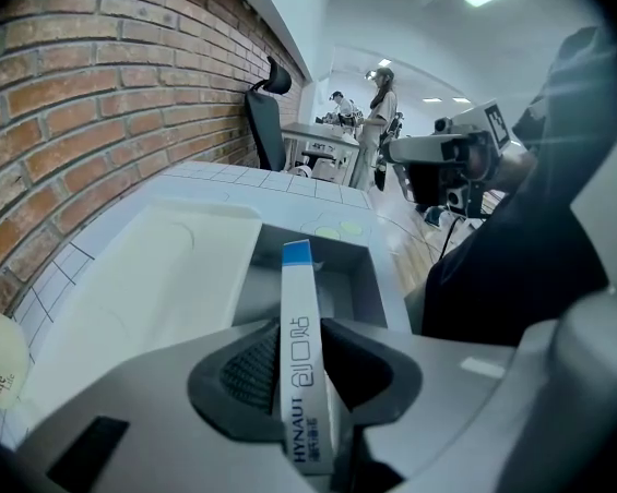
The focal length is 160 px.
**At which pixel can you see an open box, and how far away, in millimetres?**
(369, 276), 174 millimeters

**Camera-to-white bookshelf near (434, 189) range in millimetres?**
not in this picture

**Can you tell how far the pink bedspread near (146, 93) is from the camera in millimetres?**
can't see any pink bedspread

